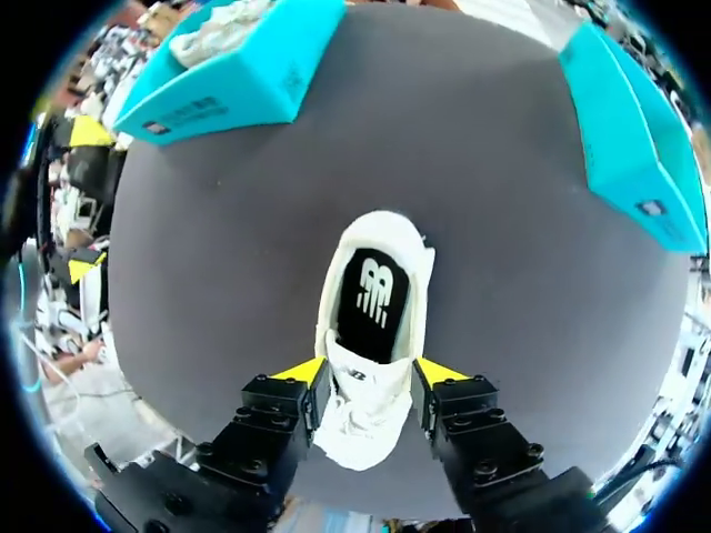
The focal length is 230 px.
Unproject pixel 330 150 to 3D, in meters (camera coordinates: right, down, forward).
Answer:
(-0.047, -0.142, 0.242)

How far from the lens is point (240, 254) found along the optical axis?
0.26 metres

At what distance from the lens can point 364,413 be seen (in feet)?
0.51

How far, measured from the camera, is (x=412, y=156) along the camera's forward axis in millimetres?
232

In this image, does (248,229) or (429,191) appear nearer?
(429,191)

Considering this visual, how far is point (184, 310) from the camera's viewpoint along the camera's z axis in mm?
284

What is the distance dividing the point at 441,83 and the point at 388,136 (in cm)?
11.5

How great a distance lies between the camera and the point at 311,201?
9.80 inches

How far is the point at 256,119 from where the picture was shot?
9.15 inches

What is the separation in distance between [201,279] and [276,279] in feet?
0.44

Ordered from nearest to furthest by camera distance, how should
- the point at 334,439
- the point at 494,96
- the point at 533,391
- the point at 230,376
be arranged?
the point at 334,439 < the point at 494,96 < the point at 533,391 < the point at 230,376

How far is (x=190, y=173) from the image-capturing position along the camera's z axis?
0.27 meters

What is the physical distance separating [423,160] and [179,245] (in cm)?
37.5

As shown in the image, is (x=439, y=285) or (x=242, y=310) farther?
(x=242, y=310)

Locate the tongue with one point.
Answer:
(361, 383)

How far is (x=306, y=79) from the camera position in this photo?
0.22m

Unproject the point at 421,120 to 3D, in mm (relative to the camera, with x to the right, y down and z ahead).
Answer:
(59, -178, 227)

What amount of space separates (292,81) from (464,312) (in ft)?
1.11
